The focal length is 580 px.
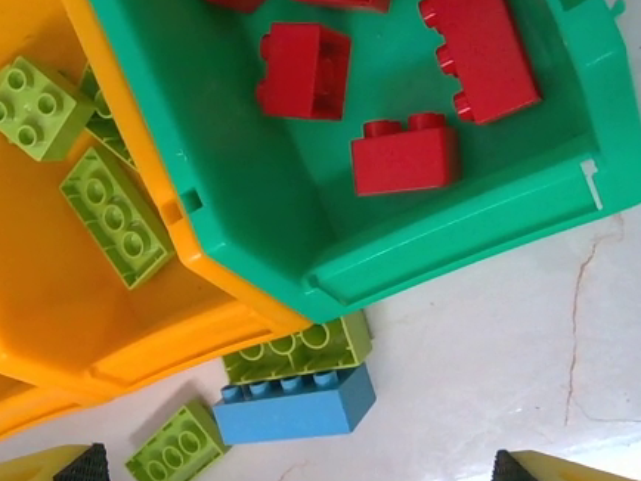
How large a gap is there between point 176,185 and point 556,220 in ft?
0.38

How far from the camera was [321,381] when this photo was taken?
0.23 metres

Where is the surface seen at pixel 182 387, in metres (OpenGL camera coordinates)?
(-0.072, -0.077, -0.297)

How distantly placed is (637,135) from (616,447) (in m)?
0.13

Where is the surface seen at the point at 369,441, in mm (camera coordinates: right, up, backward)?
(22, -91, -258)

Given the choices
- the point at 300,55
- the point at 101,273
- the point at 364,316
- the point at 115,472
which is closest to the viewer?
the point at 300,55

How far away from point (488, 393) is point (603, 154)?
0.375ft

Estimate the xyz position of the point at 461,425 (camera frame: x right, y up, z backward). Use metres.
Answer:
(0.058, -0.077, -0.240)

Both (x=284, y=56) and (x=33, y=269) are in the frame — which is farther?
(x=33, y=269)

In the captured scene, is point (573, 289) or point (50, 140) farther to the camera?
point (50, 140)

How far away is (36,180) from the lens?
0.27 m

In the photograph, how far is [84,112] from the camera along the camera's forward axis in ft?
0.81

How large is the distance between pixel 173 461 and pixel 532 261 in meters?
0.20

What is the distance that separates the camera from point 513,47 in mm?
177

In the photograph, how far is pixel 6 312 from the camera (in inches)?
9.23

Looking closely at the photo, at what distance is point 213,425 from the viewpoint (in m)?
0.28

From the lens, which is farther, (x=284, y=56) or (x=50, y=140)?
(x=50, y=140)

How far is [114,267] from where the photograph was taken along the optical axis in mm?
291

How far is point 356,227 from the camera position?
23.6 cm

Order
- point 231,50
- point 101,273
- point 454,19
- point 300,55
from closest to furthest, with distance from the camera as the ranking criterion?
1. point 454,19
2. point 300,55
3. point 231,50
4. point 101,273

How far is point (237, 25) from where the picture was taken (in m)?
0.24

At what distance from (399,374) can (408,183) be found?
9.2 cm

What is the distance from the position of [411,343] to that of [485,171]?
0.08 m
